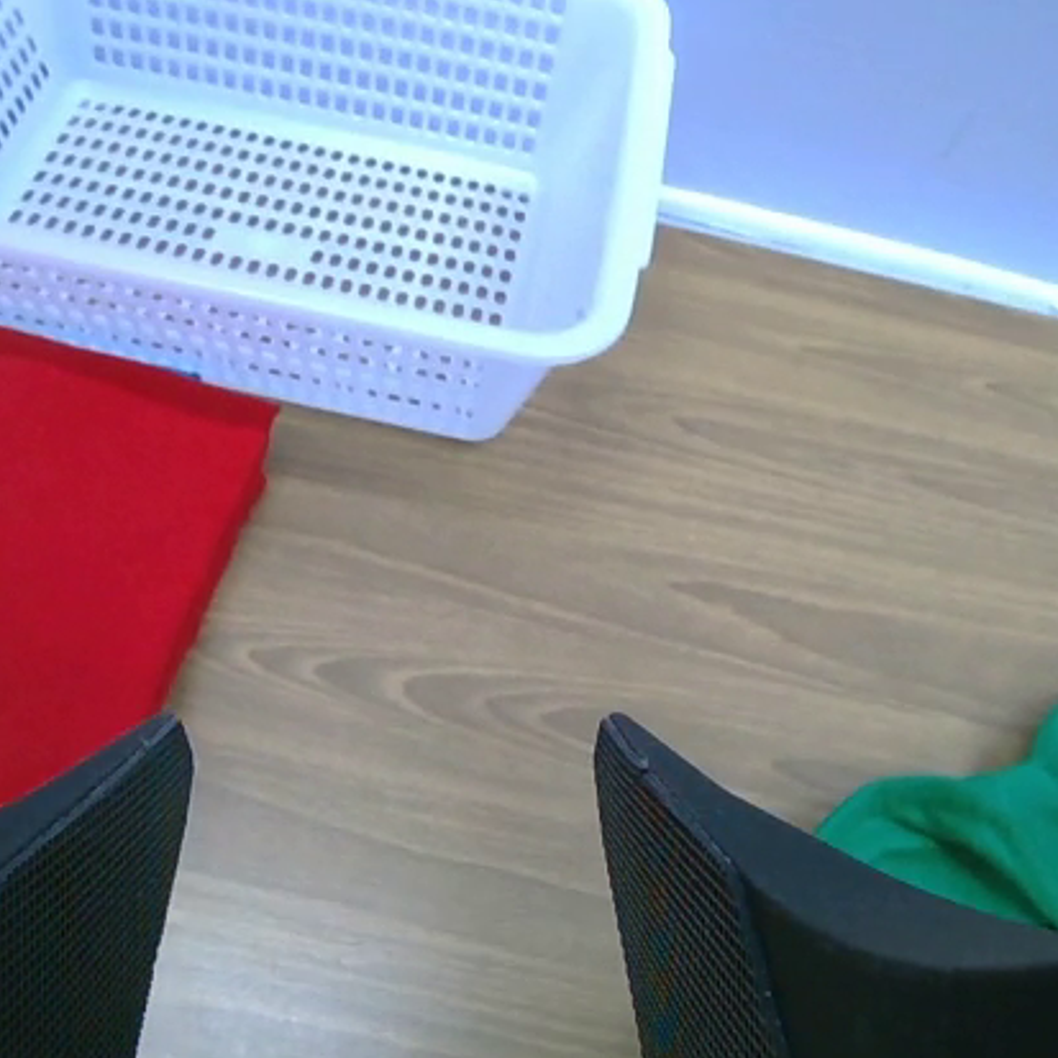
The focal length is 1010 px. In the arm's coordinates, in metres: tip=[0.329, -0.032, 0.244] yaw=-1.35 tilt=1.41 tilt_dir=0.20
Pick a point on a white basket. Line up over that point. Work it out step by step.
White basket: at (367, 203)
Where the gripper would land: (338, 1006)
Gap right in the picture ≈ -0.004 m
Gap up in the picture ≈ 0.399 m
Picture right, in the arm's axes = (cos(yaw), sin(yaw)) = (cos(-1.35), sin(-1.35)) = (0.219, -0.976)
Picture up, in the arm's axes = (-sin(yaw), cos(yaw)) = (0.976, 0.219)
Move = gap right × picture right + gap up × picture up = -0.004 × (0.219, -0.976) + 0.399 × (0.976, 0.219) = (0.389, 0.091) m
Target = tip + move = (0.329, -0.032) + (0.389, 0.091) = (0.718, 0.059) m
Distance to move = √(0.389² + 0.091²) = 0.400 m
Lined up before moving (within 0.02 m)? 0.400 ≥ 0.02, so no
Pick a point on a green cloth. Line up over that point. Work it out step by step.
Green cloth: at (1041, 838)
Where the gripper would land: (338, 1006)
Gap right in the picture ≈ 0.253 m
Gap up in the picture ≈ 0.056 m
Picture right, in the arm's axes = (cos(yaw), sin(yaw)) = (cos(-1.35), sin(-1.35)) = (0.219, -0.976)
Picture up, in the arm's axes = (-sin(yaw), cos(yaw)) = (0.976, 0.219)
Move = gap right × picture right + gap up × picture up = 0.253 × (0.219, -0.976) + 0.056 × (0.976, 0.219) = (0.110, -0.235) m
Target = tip + move = (0.329, -0.032) + (0.110, -0.235) = (0.439, -0.267) m
Distance to move = √(0.110² + (-0.235)²) = 0.259 m
Lined up before moving (within 0.02 m)? 0.259 ≥ 0.02, so no
